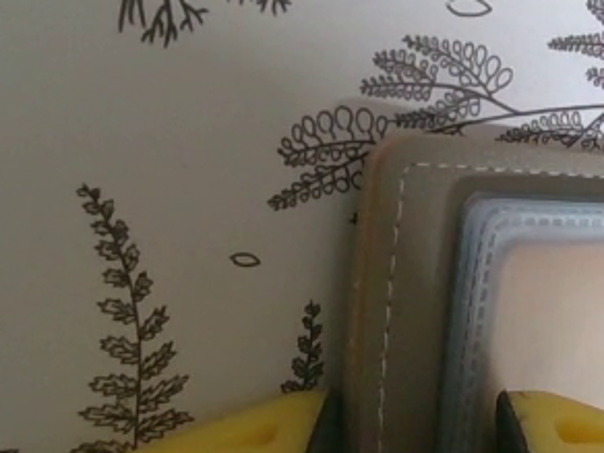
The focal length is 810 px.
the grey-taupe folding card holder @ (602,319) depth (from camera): 10.2 centimetres.
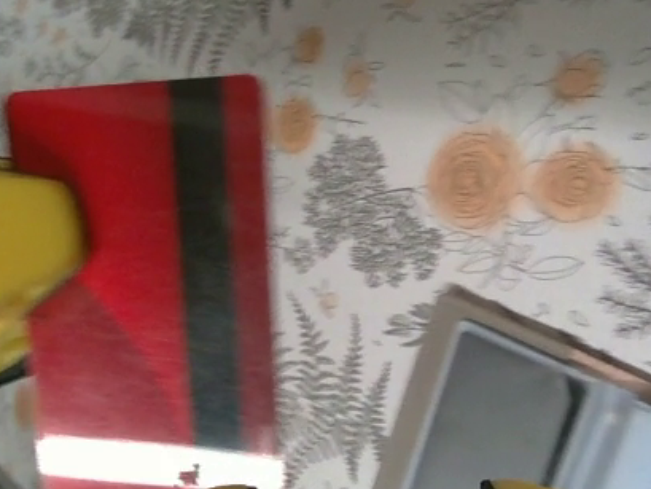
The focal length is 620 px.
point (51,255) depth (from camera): 11.2 centimetres.
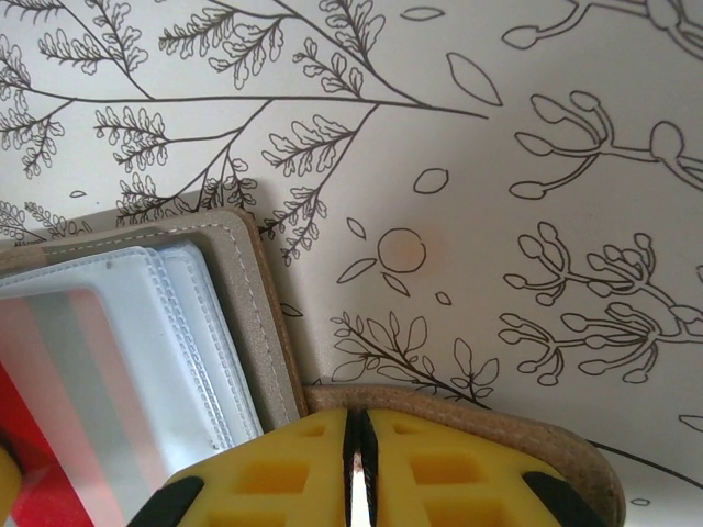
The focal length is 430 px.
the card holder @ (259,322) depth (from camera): 8.7 centimetres.
